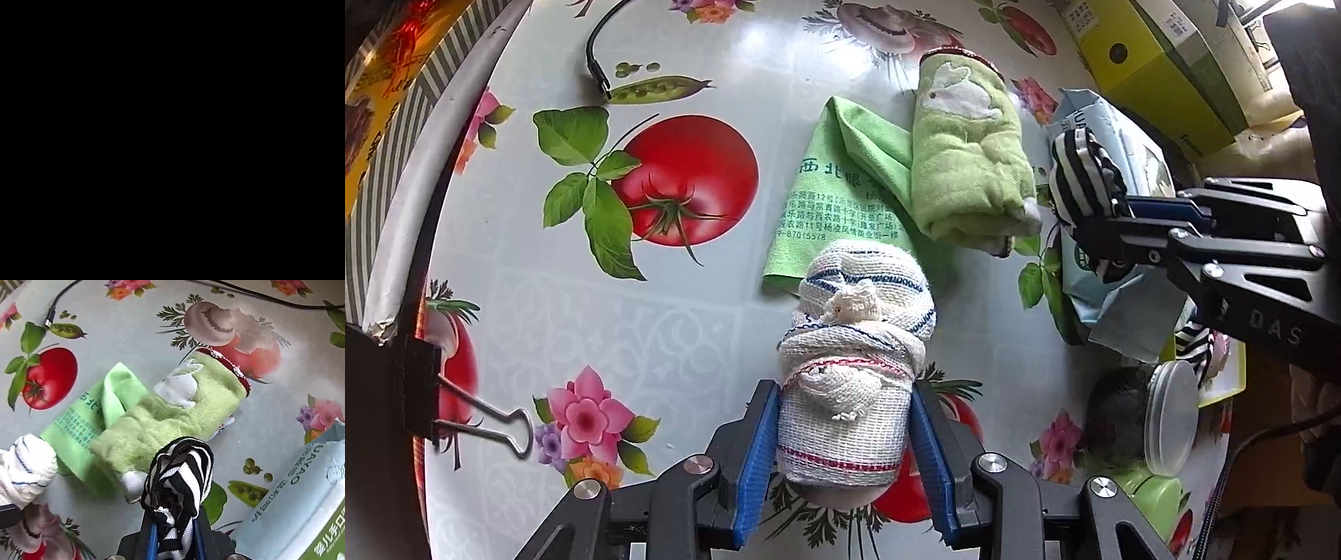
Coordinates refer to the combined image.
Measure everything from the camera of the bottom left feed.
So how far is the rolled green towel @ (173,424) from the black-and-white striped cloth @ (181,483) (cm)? 5.5 cm
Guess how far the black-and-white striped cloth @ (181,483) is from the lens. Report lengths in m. 0.102 m
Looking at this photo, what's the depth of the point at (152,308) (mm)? 229 mm
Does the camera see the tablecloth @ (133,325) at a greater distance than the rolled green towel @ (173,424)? Yes
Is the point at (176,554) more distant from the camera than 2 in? Yes
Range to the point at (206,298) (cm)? 22.9 cm
